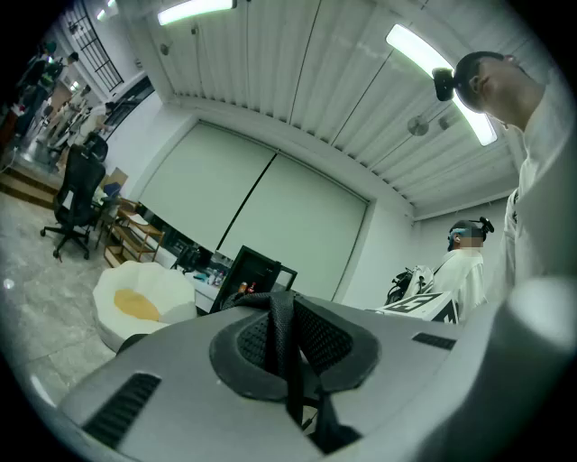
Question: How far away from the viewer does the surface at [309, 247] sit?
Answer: 1815 millimetres or so.

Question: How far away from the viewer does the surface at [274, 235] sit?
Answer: 1765 millimetres or so.

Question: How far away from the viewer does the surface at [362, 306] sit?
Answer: 1595 millimetres or so.

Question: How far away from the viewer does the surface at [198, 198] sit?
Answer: 1675 millimetres or so.

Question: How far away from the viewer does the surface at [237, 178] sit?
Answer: 1810 millimetres or so.

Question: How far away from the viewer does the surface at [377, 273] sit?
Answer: 1711 millimetres or so.

